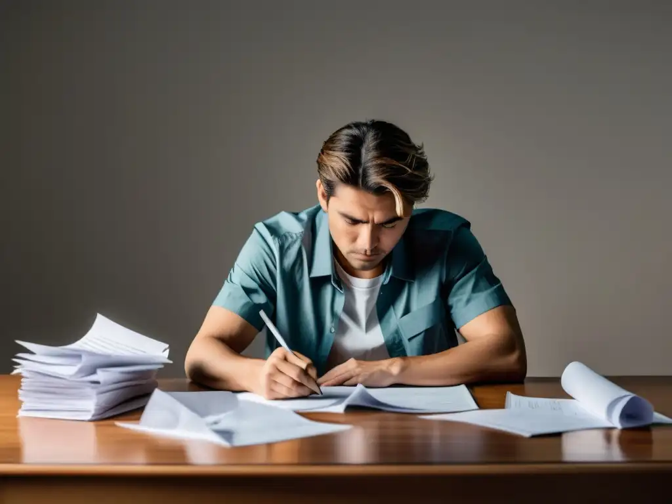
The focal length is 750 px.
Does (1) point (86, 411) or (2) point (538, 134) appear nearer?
(1) point (86, 411)

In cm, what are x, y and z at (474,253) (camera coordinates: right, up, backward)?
(33, 0, -182)

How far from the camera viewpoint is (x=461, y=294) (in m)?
1.77

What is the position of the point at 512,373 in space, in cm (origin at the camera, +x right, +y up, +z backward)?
(37, -25, -158)

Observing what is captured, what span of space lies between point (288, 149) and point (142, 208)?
673 millimetres

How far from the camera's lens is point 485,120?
330cm

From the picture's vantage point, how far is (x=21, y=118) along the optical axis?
318cm

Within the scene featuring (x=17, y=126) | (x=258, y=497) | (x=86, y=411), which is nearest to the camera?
(x=258, y=497)

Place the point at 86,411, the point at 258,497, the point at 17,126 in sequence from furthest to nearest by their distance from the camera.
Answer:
the point at 17,126
the point at 86,411
the point at 258,497

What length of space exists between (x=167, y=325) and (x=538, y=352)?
1631 mm

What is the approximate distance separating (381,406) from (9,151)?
2542 millimetres

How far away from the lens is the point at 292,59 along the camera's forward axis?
3.26 meters

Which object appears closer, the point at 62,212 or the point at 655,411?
the point at 655,411

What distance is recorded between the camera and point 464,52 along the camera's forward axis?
3.29m

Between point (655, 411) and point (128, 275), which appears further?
point (128, 275)

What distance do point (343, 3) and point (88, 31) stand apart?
3.59ft

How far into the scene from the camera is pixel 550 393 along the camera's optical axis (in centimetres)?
140

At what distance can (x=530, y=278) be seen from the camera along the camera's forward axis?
10.8 ft

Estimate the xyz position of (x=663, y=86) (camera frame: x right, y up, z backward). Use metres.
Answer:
(1.44, 0.73, -3.32)

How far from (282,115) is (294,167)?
0.76 ft

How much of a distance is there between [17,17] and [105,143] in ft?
2.10

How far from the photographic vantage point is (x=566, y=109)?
3301 millimetres

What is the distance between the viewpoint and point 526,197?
3299mm
